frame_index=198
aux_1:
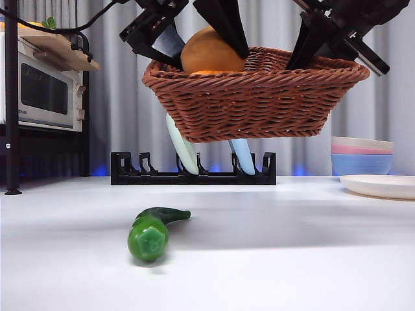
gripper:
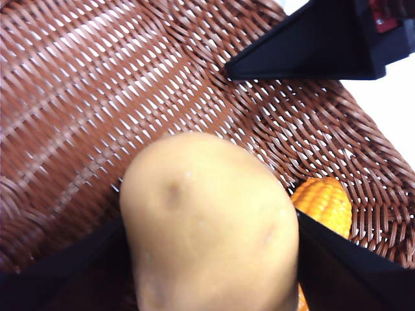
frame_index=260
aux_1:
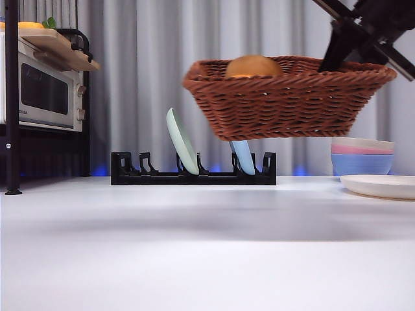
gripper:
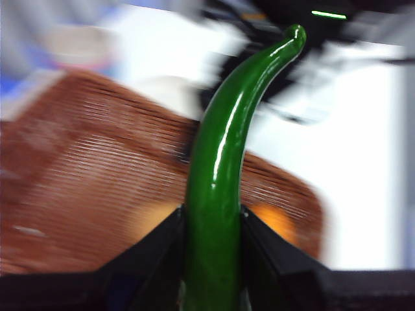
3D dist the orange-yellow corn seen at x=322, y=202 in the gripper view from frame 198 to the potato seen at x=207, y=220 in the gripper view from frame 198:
5 inches.
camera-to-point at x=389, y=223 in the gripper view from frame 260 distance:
17 inches.
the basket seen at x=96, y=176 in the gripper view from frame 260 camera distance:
15 inches.
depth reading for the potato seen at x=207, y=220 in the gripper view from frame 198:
3 inches.
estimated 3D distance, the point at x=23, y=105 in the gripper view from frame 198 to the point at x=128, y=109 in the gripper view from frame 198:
2 inches.
